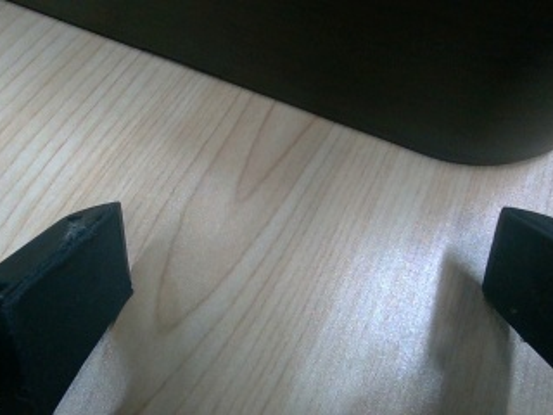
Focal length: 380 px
the table at (277, 286) distance from viewpoint - 10 cm.
3D distance between the table at (277, 286) and the spot at pixel (80, 203) - 6 cm.
nearer the camera, the spot at pixel (432, 248) or the spot at pixel (522, 37) - The spot at pixel (522, 37).
sensor-to-spot at pixel (481, 357) distance - 9 cm.
camera depth of the spot at pixel (273, 322) - 9 cm.
distance from the spot at pixel (522, 37) to the spot at pixel (218, 280) - 8 cm.
